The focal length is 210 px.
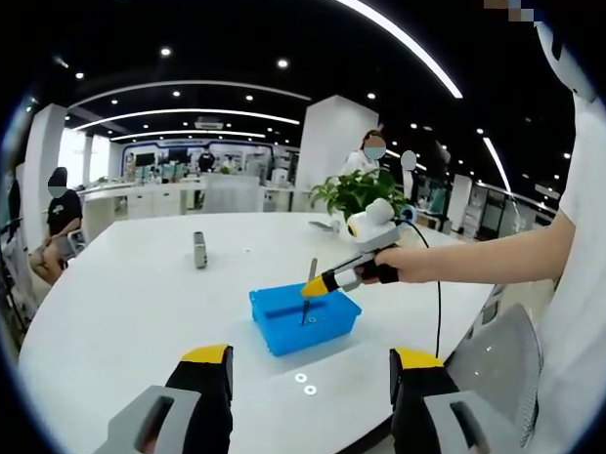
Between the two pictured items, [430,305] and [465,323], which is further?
[430,305]

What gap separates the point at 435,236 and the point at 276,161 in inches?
182.48

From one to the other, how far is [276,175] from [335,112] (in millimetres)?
1452

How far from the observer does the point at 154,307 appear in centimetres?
31.2

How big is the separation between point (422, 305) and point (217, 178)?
5.441 feet

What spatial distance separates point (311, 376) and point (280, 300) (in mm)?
161

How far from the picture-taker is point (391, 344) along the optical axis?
30.5 centimetres

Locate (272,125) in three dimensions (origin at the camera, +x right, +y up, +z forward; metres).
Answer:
(-0.832, 2.712, 4.975)

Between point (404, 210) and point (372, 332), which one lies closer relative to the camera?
point (372, 332)

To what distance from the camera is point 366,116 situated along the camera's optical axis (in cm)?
306.8

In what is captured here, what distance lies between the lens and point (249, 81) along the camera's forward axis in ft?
9.739

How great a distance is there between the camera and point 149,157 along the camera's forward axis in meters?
3.626

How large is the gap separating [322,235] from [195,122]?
5344 millimetres

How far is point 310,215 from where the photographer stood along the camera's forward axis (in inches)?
51.59

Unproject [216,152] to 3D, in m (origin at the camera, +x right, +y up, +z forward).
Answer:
(-2.237, 1.961, 4.783)

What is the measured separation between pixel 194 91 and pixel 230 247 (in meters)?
4.260

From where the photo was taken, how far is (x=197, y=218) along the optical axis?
0.970 meters

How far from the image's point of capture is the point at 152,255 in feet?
1.693

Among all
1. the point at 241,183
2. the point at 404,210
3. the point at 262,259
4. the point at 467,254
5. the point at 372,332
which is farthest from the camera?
the point at 241,183

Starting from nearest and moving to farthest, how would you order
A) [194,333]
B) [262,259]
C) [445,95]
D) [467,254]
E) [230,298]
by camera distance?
[467,254]
[194,333]
[230,298]
[262,259]
[445,95]

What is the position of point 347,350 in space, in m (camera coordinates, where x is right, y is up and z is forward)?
(0.073, -0.203, 0.292)

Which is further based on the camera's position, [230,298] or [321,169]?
[321,169]

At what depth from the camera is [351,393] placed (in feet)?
0.675
